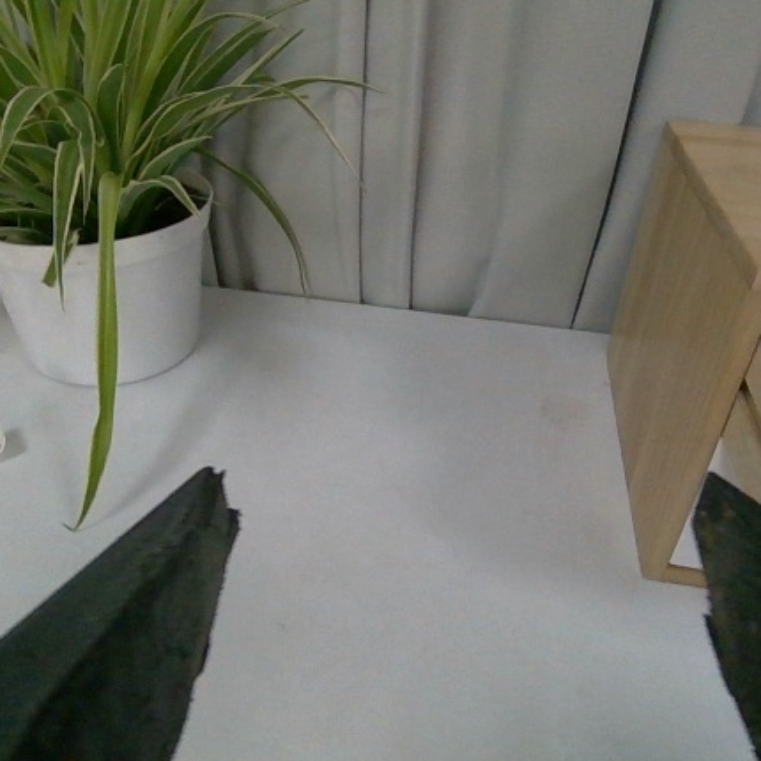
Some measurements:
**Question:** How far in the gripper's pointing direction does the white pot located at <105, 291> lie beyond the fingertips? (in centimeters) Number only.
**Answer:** 30.5

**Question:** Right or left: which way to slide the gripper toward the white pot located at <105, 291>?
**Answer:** left

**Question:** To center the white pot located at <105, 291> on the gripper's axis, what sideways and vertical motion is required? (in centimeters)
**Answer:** left 17.5, then down 10.2

